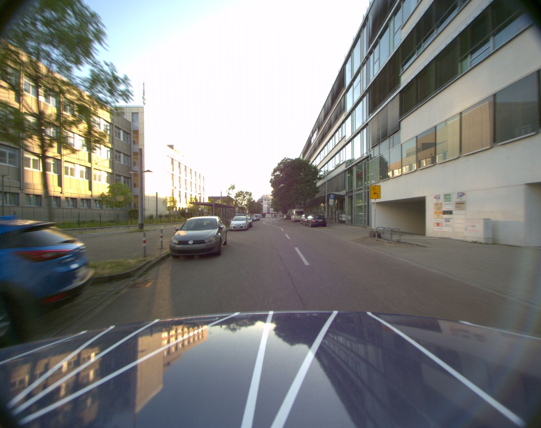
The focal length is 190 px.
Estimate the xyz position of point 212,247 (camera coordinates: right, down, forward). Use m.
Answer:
(-2.06, 1.08, 6.58)

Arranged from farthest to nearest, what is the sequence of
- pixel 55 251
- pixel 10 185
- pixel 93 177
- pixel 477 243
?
pixel 93 177
pixel 10 185
pixel 477 243
pixel 55 251

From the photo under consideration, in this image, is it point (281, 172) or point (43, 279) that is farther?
point (281, 172)

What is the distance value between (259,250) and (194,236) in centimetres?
300

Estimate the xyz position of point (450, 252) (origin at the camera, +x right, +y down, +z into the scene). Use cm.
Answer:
(639, 129, 676)

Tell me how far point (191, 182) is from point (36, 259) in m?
74.5

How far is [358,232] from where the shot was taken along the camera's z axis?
15.1 m

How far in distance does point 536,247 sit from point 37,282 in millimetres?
13508

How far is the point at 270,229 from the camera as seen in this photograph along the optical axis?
2105cm

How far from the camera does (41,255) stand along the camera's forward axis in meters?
2.59

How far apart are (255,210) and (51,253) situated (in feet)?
221

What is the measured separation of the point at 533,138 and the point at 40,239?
537 inches

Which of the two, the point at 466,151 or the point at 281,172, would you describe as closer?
the point at 466,151

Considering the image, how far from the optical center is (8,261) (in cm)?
227

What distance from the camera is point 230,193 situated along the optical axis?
3265 cm

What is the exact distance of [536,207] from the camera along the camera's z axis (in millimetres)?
6964

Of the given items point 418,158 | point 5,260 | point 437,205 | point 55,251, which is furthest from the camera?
point 418,158

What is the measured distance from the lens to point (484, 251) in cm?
683

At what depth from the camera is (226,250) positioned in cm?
892

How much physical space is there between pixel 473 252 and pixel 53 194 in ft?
137

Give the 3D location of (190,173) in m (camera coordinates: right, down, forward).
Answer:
(-30.04, -15.68, 70.71)

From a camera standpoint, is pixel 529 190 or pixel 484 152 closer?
pixel 529 190

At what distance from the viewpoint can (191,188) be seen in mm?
70466
